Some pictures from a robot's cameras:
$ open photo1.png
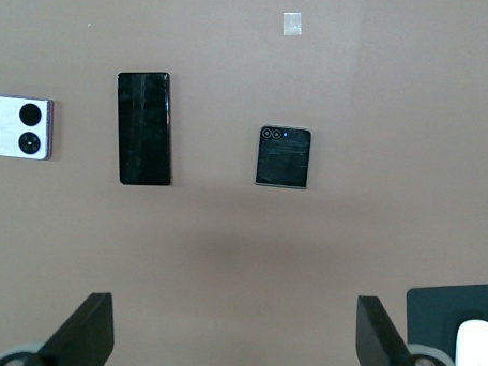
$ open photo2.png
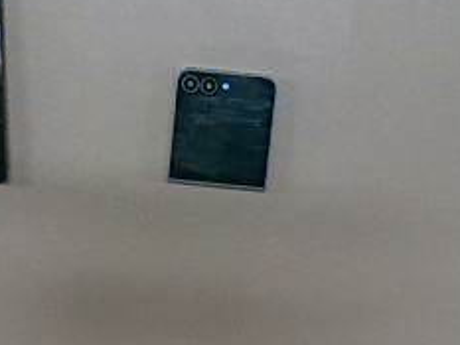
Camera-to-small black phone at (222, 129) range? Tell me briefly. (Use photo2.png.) Estimated at 55.5 cm.
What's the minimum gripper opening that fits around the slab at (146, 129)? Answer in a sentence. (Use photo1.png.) It's about 7.3 cm across.
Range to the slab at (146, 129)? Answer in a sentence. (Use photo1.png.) It's roughly 57.6 cm from the lens.
